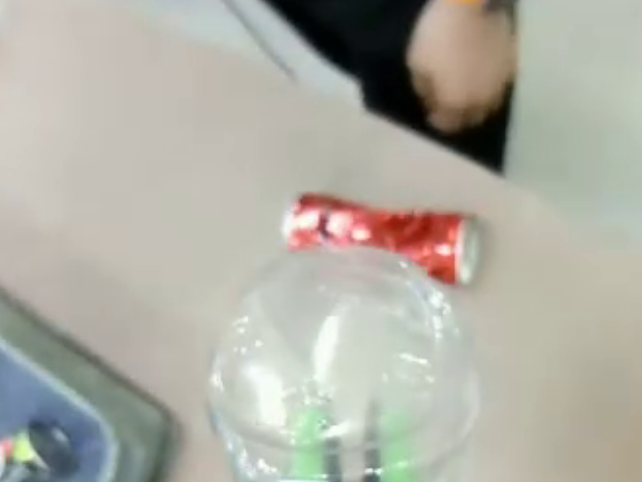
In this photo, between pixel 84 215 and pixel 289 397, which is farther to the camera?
pixel 84 215

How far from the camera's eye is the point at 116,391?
1.744 feet

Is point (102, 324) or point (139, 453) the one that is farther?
point (102, 324)

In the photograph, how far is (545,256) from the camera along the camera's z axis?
0.470 metres

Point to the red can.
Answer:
(381, 233)

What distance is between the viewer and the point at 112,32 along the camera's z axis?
626 millimetres

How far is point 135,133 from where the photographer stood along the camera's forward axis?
0.594 meters

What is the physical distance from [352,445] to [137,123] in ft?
1.764

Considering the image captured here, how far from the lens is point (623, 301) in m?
0.448

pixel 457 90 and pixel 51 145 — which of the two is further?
pixel 51 145

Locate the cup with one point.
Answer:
[344, 361]

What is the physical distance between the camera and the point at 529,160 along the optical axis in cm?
134.8

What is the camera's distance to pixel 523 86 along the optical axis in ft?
4.507

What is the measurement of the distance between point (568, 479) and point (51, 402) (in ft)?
1.372

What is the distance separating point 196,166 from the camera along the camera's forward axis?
0.569 metres

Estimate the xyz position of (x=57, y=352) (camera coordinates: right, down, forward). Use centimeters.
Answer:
(-21.2, 8.9, 54.5)

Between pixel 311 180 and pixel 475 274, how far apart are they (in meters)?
0.142

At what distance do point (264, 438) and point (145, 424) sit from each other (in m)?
0.436

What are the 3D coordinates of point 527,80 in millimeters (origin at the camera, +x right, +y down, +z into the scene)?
(415, -324, 1375)
